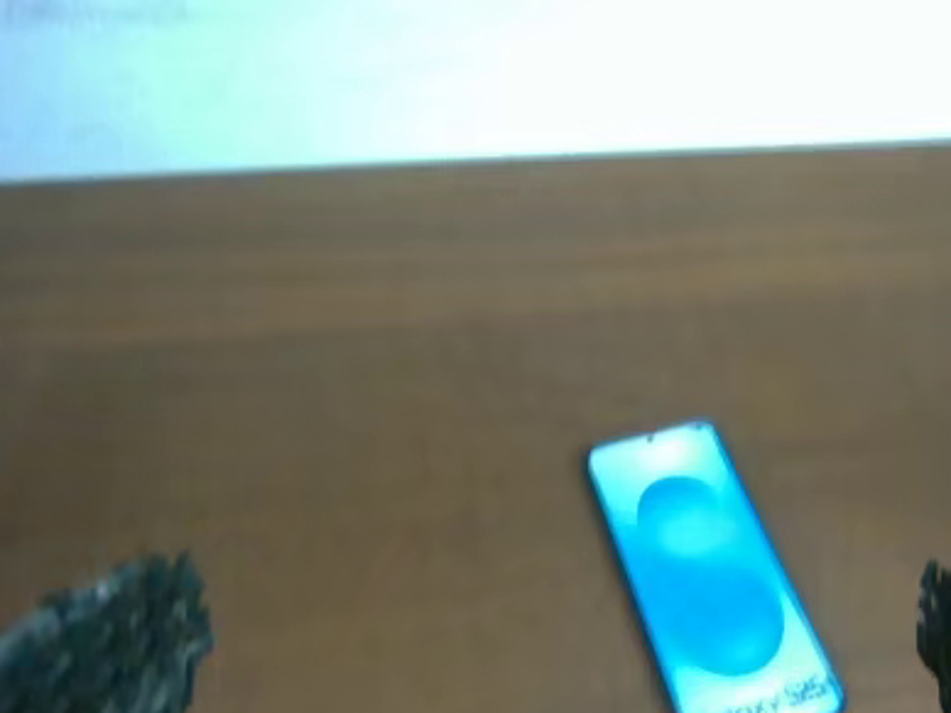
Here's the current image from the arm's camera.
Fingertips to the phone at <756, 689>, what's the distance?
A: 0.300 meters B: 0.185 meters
A
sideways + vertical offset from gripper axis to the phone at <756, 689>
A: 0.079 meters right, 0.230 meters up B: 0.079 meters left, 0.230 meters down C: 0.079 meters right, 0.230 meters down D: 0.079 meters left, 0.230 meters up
C
